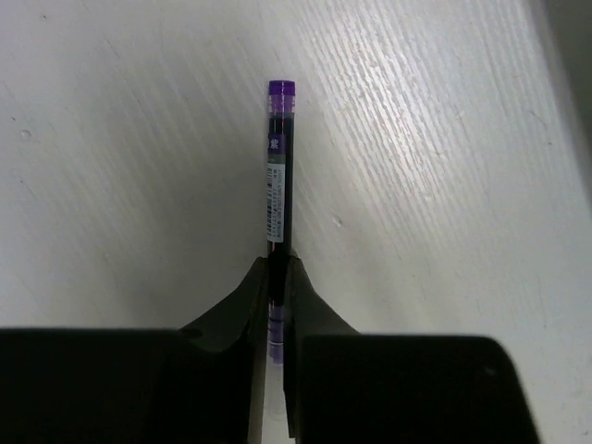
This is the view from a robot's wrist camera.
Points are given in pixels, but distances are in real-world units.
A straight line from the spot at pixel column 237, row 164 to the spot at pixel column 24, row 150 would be 8.1 cm long.
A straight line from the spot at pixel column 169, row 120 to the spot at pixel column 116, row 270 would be 6.6 cm long.
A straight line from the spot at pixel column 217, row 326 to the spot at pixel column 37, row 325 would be 12.6 cm long.
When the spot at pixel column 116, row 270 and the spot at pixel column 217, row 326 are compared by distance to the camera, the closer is the spot at pixel column 217, row 326.
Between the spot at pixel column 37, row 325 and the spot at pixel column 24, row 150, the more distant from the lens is the spot at pixel column 37, row 325.
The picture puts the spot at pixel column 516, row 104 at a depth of 13.1 cm.
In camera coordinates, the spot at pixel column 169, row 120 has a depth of 13.4 cm.
